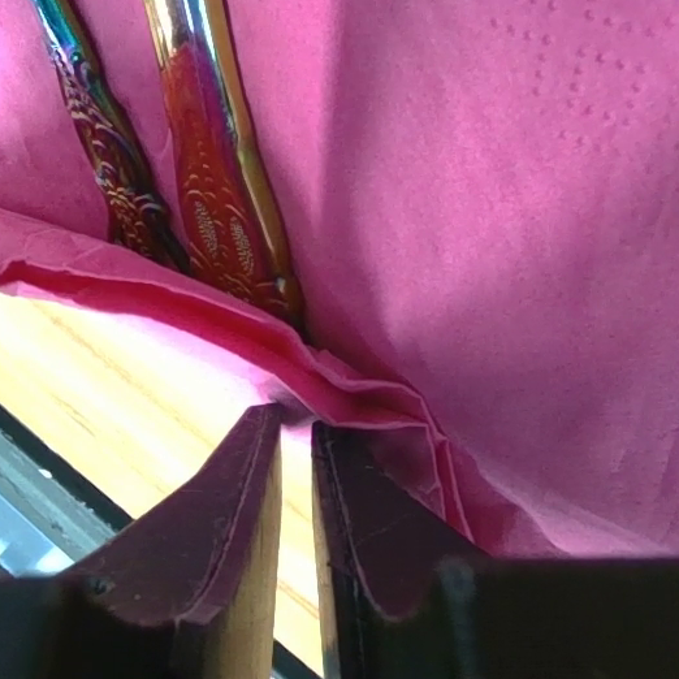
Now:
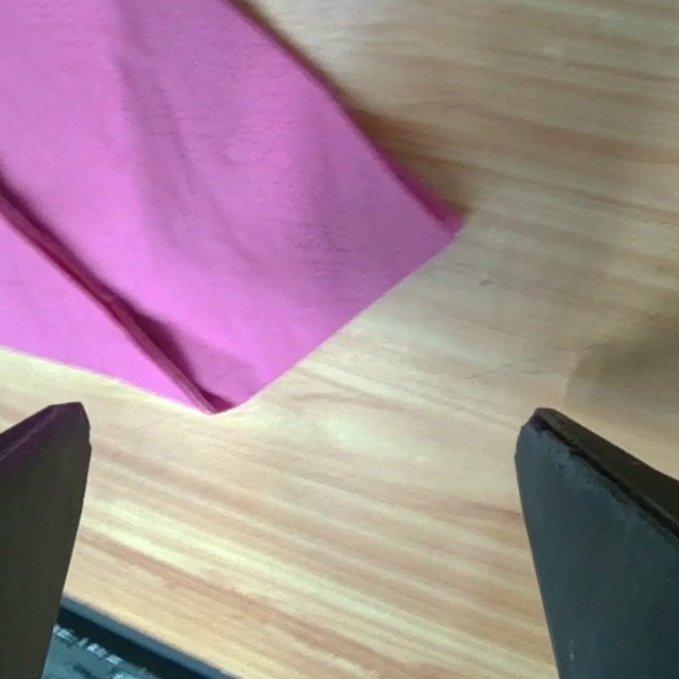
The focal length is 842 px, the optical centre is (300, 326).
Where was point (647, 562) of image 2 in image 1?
on the gripper
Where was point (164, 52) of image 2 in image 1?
out of view
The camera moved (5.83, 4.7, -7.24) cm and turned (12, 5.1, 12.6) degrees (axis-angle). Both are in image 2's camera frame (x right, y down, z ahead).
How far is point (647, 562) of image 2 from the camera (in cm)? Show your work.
Match in image 1: it moves with the camera, so can't triangulate
Depth by eye ~ 9.2 cm
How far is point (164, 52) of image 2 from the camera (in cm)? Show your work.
Match in image 1: out of view, so can't triangulate
Depth by eye ~ 14.7 cm
